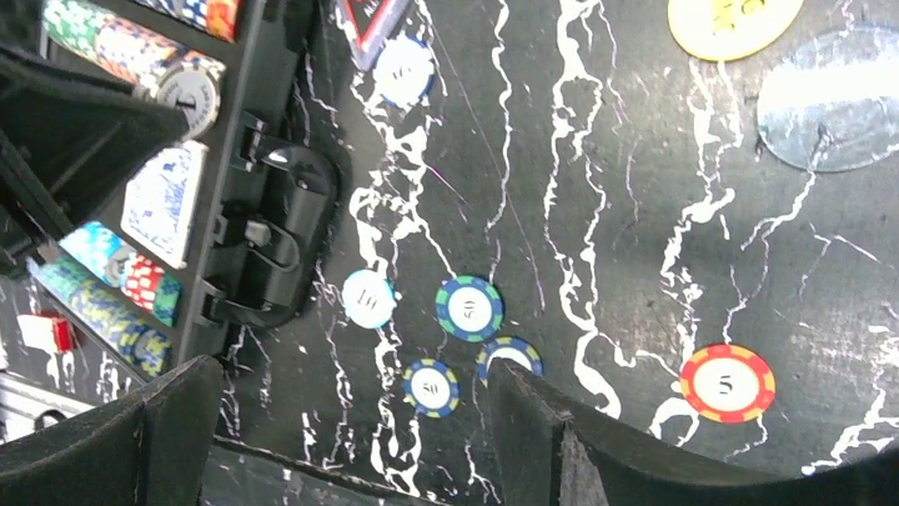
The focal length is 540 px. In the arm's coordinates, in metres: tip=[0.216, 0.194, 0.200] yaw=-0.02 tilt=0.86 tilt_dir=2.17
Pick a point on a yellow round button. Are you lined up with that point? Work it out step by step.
Yellow round button: pixel (726, 29)
Going straight down, the gripper lands at: (549, 275)
Gap right in the picture ~ 0.073 m
Gap up in the picture ~ 0.116 m
Picture right, in the arm's axes = (cos(yaw), sin(yaw)) = (cos(-0.02), sin(-0.02)) = (1.000, -0.020)
Picture up, in the arm's axes = (-sin(yaw), cos(yaw)) = (0.020, 1.000)
Move = gap right * picture right + gap up * picture up = 0.073 * (1.000, -0.020) + 0.116 * (0.020, 1.000) = (0.075, 0.115) m
Goal = tip + move = (0.216, 0.194) + (0.075, 0.115) = (0.291, 0.309) m
Distance to move = sqrt(0.075**2 + 0.115**2) = 0.137 m
Lined up (within 0.02 m)? 0.137 >= 0.02, so no
